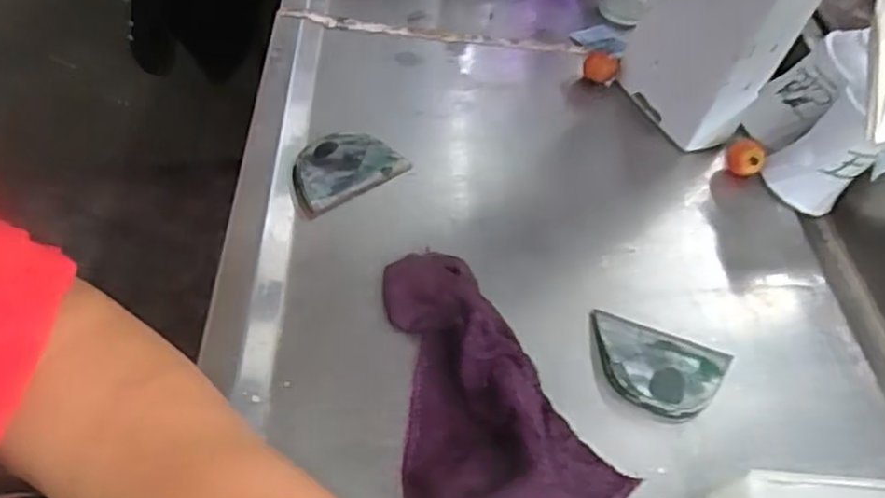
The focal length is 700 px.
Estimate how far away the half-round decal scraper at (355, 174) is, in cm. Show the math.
Endpoints: (299, 207), (403, 156)
Actual size ≈ 8.7 cm
Size in pixels = sqrt((403 - 299)^2 + (207 - 156)^2) = 116 px
Depth = focal length * actual size / size in pixels = 700 * 8.7 / 116 = 52.5 cm
